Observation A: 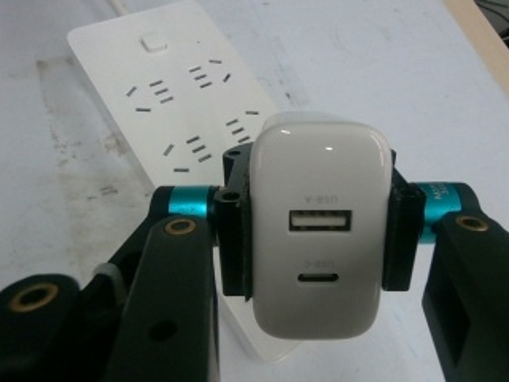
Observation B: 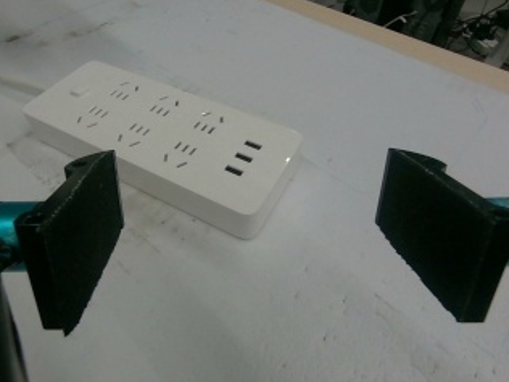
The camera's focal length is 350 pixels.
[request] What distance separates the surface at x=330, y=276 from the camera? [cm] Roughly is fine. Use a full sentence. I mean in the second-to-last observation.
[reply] The camera is separated from the surface at x=330, y=276 by 8 cm.
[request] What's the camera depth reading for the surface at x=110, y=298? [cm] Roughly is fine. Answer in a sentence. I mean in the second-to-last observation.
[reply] The distance between the camera and the surface at x=110, y=298 comes out to 7 cm.
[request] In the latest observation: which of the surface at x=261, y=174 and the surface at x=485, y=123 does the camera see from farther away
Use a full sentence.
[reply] Between the surface at x=261, y=174 and the surface at x=485, y=123, the object deeper in the scene is the surface at x=485, y=123.
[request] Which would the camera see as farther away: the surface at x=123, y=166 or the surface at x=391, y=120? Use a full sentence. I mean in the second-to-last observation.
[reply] Out of the surface at x=123, y=166 and the surface at x=391, y=120, the one further from the camera is the surface at x=391, y=120.
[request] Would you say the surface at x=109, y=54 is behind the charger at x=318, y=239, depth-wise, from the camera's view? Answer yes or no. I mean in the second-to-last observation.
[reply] yes
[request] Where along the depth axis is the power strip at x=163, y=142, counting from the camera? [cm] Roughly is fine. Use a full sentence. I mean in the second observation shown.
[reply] The power strip at x=163, y=142 is at a depth of 25 cm.
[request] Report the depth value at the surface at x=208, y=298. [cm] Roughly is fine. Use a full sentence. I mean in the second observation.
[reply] The image puts the surface at x=208, y=298 at a depth of 21 cm.
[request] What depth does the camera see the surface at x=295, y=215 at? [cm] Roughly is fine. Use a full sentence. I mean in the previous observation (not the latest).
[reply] The camera sees the surface at x=295, y=215 at a depth of 8 cm.
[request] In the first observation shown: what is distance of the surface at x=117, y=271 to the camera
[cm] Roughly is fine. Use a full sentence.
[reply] The range from the camera to the surface at x=117, y=271 is 7 cm.
